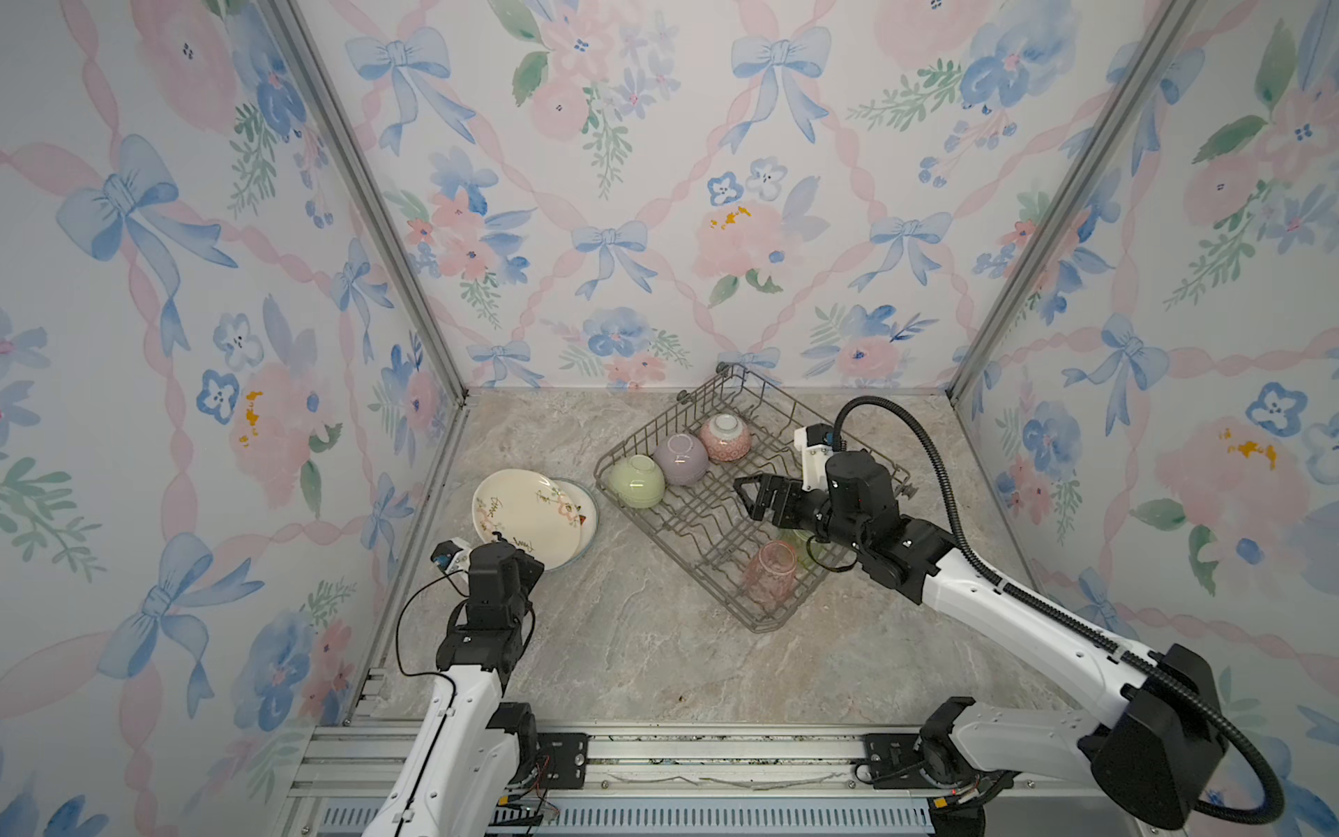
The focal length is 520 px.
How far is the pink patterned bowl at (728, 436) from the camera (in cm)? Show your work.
Actual size ≈ 10.6 cm
Endpoints: (710, 418), (746, 454)
Apparent size = √((746 - 710)² + (454 - 418)²) = 51 px
Distance = focal length × actual size / apparent size = 520 × 10.6 / 51 = 108.1 cm
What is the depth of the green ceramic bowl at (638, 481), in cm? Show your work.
Actual size ≈ 10.5 cm
Endpoints: (610, 481), (665, 481)
Apparent size = 665 - 610 = 55 px
Distance = focal length × actual size / apparent size = 520 × 10.5 / 55 = 99.3 cm
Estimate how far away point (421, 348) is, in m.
1.113
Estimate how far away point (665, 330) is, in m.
1.147
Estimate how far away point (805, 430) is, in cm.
71.8
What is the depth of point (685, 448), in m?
1.035
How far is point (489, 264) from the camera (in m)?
1.012
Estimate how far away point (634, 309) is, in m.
1.099
